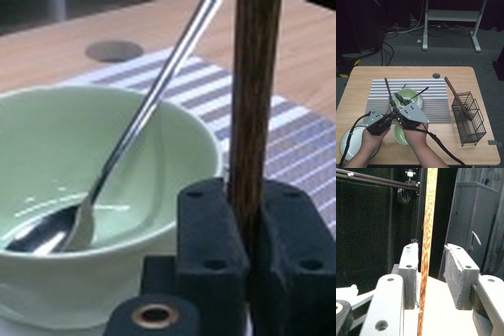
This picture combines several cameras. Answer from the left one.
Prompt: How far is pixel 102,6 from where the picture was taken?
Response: Roughly 2.385 metres.

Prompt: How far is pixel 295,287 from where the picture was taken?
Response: Roughly 0.076 metres.

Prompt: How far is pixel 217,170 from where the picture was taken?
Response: Roughly 0.221 metres.

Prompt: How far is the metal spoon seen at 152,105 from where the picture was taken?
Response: Roughly 0.264 metres.

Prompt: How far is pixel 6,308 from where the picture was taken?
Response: Roughly 0.207 metres.

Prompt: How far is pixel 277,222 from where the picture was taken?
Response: Roughly 0.092 metres.

